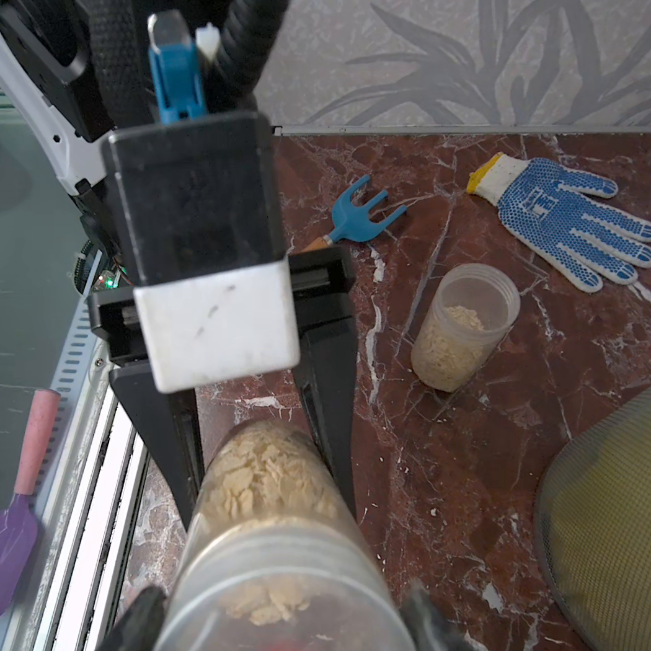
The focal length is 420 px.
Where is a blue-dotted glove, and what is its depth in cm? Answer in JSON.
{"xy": [583, 235], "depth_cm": 49.7}
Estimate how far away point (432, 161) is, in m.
0.571
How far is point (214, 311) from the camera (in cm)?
8.0
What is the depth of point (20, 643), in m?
0.387
